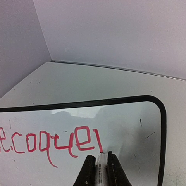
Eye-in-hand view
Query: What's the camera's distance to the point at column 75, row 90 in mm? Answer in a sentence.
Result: In this image, the depth of the point at column 75, row 90 is roughly 490 mm.
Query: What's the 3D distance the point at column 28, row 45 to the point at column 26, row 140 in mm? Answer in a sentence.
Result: The segment joining the point at column 28, row 45 and the point at column 26, row 140 has a length of 664 mm.
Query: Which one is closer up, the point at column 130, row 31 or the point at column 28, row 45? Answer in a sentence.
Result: Out of the point at column 130, row 31 and the point at column 28, row 45, closest to the camera is the point at column 130, row 31.
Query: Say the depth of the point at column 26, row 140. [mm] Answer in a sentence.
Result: As far as I can tell, the point at column 26, row 140 is 152 mm from the camera.
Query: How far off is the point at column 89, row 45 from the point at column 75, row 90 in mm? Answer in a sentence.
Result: The segment joining the point at column 75, row 90 and the point at column 89, row 45 has a length of 247 mm.
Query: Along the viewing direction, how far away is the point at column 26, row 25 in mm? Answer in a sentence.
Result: The estimated depth of the point at column 26, row 25 from the camera is 610 mm.
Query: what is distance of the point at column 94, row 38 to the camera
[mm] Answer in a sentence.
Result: From the viewpoint of this photo, the point at column 94, row 38 is 562 mm away.
